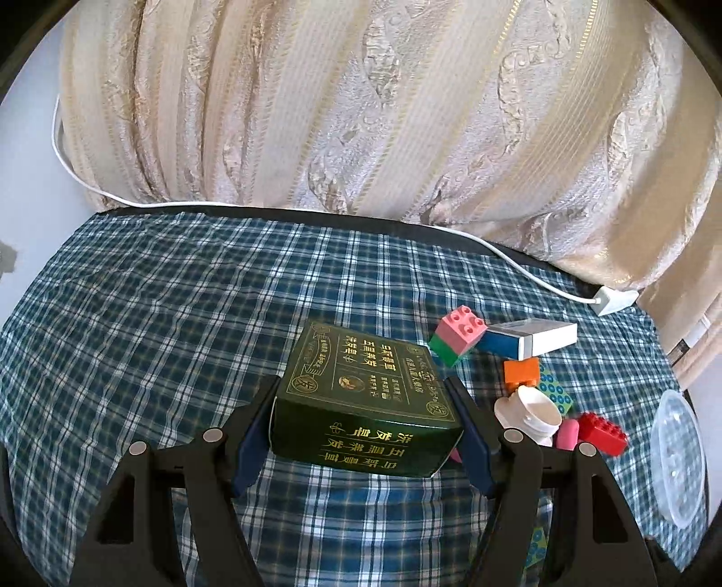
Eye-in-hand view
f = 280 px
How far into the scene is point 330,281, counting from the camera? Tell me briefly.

Approximately 28 centimeters.

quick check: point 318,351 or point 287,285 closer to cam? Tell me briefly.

Point 318,351.

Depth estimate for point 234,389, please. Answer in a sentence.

The depth is 19 centimeters.

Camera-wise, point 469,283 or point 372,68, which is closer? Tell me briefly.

Point 372,68, by the look of it.

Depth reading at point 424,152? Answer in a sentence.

It's 30 centimeters away.

